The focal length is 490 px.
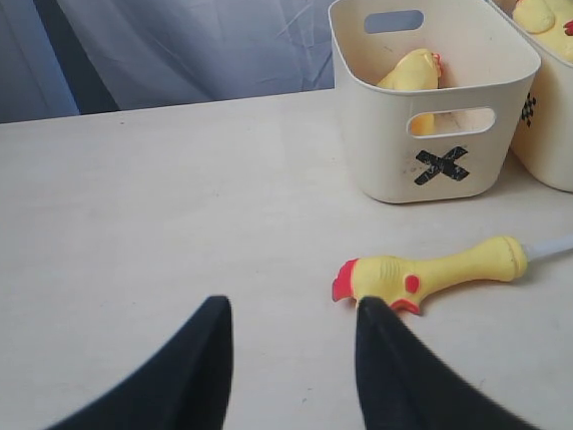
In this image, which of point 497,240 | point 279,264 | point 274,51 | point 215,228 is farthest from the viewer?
point 274,51

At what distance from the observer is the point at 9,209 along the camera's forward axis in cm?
57.3

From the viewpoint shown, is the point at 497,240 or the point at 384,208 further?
the point at 384,208

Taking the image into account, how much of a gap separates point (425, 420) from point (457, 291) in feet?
1.32

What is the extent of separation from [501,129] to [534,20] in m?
0.17

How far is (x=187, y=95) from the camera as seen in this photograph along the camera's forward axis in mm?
997

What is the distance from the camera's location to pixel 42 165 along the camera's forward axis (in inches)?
24.82

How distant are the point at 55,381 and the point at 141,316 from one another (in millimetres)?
83

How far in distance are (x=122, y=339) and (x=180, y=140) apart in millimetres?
299

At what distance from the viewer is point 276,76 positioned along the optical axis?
2.943ft

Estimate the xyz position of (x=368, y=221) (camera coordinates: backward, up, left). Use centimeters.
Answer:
(-52.0, -0.6, -8.6)

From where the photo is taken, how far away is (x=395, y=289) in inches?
16.69

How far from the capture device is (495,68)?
536 millimetres

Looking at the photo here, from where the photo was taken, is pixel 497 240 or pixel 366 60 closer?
pixel 497 240

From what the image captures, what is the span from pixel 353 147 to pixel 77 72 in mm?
738

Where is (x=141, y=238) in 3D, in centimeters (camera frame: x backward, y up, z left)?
(-52.4, -2.4, 15.3)

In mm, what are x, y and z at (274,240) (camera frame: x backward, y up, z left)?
(-509, -26, 12)

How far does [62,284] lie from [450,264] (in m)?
0.36

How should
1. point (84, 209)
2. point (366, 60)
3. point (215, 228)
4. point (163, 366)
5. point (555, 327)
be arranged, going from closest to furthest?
point (163, 366)
point (555, 327)
point (215, 228)
point (84, 209)
point (366, 60)

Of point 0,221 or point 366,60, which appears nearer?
point 0,221

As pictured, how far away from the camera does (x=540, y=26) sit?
1.757ft

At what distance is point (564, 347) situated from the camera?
403 mm

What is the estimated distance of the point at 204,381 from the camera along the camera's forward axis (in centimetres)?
9.1
